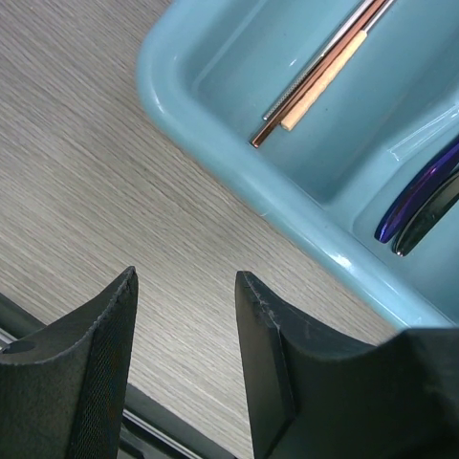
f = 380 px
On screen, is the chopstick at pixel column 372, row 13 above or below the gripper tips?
above
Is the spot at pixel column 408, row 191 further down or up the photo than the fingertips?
up
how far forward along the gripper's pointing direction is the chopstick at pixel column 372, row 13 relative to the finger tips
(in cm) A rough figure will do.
19 centimeters
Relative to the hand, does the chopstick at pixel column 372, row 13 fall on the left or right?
right
